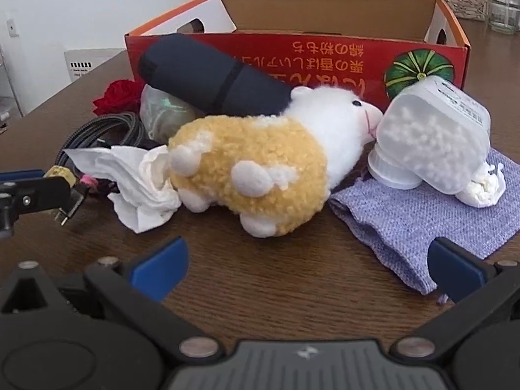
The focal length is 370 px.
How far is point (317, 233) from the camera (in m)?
0.214
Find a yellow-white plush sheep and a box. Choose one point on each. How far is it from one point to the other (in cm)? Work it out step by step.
Yellow-white plush sheep: at (273, 170), depth ≈ 17.9 cm
Box: at (370, 43), depth ≈ 28.6 cm
Difference in the image plane ≈ 11.7 cm
Depth difference = 28.6 - 17.9 = 10.7 cm
Total distance = √(difference in the image plane² + depth difference²) = √(11.7² + 10.7²) = 15.9 cm
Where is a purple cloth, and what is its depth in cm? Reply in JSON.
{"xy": [397, 224], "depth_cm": 19.8}
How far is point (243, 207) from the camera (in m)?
0.191
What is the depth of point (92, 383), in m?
0.041
